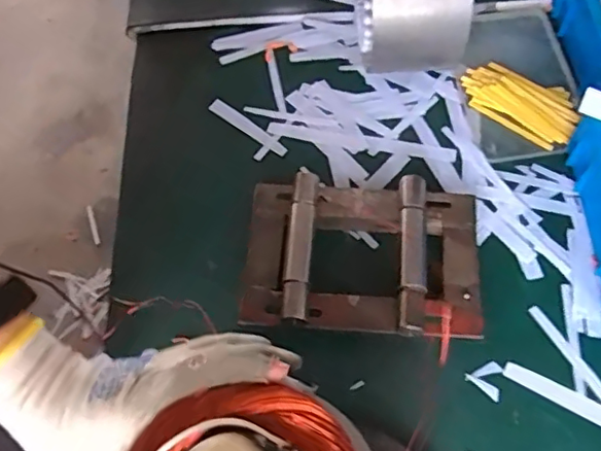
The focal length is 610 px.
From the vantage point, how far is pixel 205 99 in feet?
2.14

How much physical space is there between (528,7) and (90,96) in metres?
1.34

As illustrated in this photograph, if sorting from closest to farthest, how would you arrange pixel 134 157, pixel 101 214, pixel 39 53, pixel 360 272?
1. pixel 360 272
2. pixel 134 157
3. pixel 101 214
4. pixel 39 53

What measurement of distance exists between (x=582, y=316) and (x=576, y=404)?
76 millimetres

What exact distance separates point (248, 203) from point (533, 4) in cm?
39.7

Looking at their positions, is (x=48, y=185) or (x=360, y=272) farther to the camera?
(x=48, y=185)

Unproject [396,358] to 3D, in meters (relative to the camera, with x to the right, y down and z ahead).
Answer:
(0.080, 0.111, 0.505)

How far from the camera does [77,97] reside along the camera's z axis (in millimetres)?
1725

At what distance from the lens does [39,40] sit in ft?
6.10

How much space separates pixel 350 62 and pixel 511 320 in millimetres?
322

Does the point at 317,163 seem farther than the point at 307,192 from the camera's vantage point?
Yes

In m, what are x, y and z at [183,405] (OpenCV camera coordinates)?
(-0.061, 0.094, 0.323)

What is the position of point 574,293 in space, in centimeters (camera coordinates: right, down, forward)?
(24.1, 6.0, 52.4)

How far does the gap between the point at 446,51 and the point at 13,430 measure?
1.548 feet

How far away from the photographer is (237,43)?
674mm

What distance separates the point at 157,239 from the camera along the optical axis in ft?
1.87

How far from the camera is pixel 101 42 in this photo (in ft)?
6.00

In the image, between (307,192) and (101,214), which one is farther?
(101,214)

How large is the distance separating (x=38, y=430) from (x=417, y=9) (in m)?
0.45

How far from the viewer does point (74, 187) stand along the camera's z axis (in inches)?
61.40

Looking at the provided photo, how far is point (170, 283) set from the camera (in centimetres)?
55.5

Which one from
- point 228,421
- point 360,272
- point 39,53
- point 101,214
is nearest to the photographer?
point 228,421

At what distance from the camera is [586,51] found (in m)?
0.59
